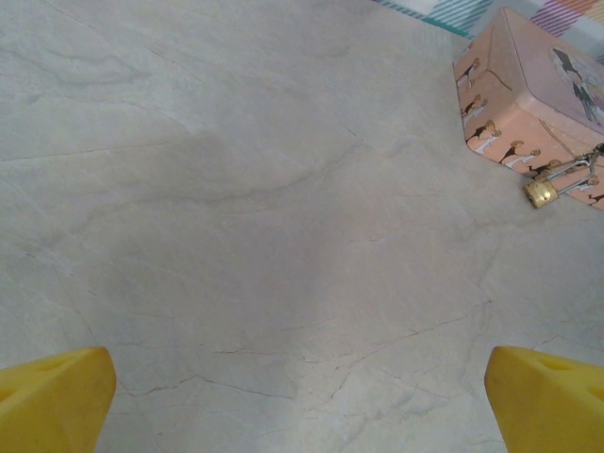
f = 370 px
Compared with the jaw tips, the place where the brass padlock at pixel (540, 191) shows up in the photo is higher.
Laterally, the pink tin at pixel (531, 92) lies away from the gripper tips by 236 mm right.
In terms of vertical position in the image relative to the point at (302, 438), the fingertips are further up.
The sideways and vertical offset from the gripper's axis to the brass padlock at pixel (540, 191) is 279 mm right and 74 mm down.
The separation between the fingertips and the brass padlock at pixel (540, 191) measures 437 mm.
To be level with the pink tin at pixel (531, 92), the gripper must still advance 321 mm.
